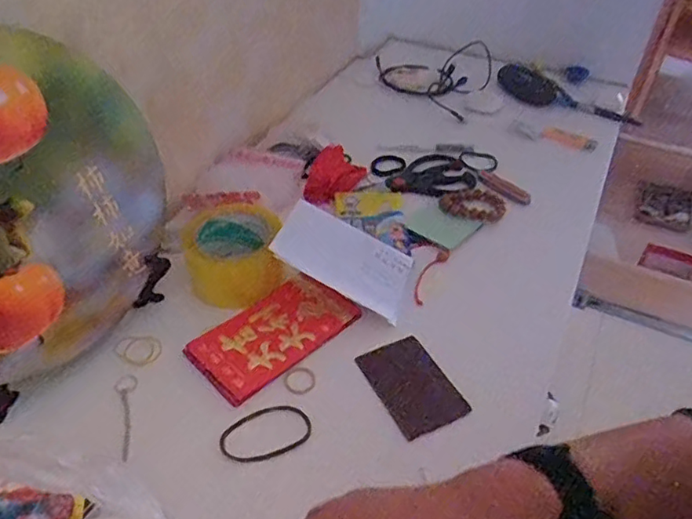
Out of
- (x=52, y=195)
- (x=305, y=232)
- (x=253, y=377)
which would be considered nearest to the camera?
(x=52, y=195)

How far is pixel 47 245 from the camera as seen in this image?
50.6 cm

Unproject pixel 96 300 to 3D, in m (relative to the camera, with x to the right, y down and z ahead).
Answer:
(-0.240, 0.040, 0.560)

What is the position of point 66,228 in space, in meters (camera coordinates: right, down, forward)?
(-0.248, -0.028, 0.516)

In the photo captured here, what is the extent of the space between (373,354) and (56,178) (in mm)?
331

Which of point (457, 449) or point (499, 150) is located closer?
point (457, 449)

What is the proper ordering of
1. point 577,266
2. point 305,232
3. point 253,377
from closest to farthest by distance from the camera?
1. point 253,377
2. point 305,232
3. point 577,266

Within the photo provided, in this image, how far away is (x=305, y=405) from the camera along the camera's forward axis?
0.542 metres

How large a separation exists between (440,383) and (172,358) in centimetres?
26.6

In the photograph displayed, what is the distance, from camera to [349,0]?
0.992 m

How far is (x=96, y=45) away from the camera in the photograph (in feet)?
1.848

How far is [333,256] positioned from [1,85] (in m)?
0.360

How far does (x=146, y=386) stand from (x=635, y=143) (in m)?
0.903

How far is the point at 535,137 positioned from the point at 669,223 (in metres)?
0.300

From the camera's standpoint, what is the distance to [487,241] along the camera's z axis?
0.787 m

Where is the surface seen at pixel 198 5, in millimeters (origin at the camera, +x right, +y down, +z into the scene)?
(-174, -300, 687)

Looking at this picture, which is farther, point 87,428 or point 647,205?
point 647,205

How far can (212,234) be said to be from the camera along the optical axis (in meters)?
0.668

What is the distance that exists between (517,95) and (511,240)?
432 mm

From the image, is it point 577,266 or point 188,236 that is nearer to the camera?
point 188,236

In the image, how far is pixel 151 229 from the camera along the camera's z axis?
587mm

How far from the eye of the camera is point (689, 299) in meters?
0.784

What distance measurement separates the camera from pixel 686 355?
82.2 cm
